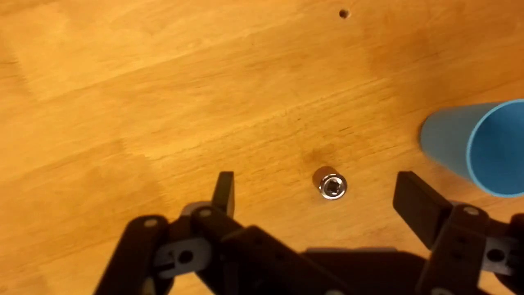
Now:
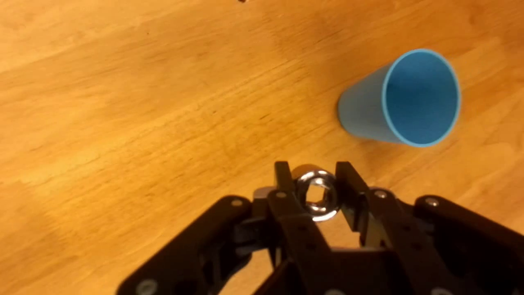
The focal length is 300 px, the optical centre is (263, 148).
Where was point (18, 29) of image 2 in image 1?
[154, 34]
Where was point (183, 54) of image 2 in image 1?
[279, 65]
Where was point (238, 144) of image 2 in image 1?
[315, 150]
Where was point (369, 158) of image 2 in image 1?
[443, 183]
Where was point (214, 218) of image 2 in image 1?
on the gripper
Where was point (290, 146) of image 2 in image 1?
[364, 159]
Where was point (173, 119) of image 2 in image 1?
[262, 121]
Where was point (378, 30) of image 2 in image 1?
[487, 53]
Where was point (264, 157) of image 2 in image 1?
[337, 166]
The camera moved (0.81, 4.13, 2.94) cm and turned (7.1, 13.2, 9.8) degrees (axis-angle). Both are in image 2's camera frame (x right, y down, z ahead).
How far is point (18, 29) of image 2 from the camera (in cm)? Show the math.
In image 1: (154, 34)
Lens distortion: small
With the camera's turn undone = (154, 34) rotated by (-7.1, -13.2, -9.8) degrees = (56, 91)
Disparity in y = 91 − 29 = 62 px
Pixels from centre = 91 − 148 = -57 px
Depth = (focal length × move down − pixels from centre × move ahead) ÷ disparity = (300 × 4.13 − (-57) × 2.94) ÷ 62 = (1239 − (-167.58)) ÷ 62 = 1406.58 ÷ 62 = 22.7 cm
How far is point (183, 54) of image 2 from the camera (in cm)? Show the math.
In image 1: (279, 65)
Lens distortion: small
With the camera's turn undone = (279, 65) rotated by (-7.1, -13.2, -9.8) degrees = (199, 107)
Disparity in y = 107 − 54 = 53 px
Pixels from centre = 107 − 148 = -41 px
Depth = (focal length × move down − pixels from centre × move ahead) ÷ disparity = (300 × 4.13 − (-41) × 2.94) ÷ 53 = (1239 − (-120.54)) ÷ 53 = 1359.54 ÷ 53 = 25.7 cm
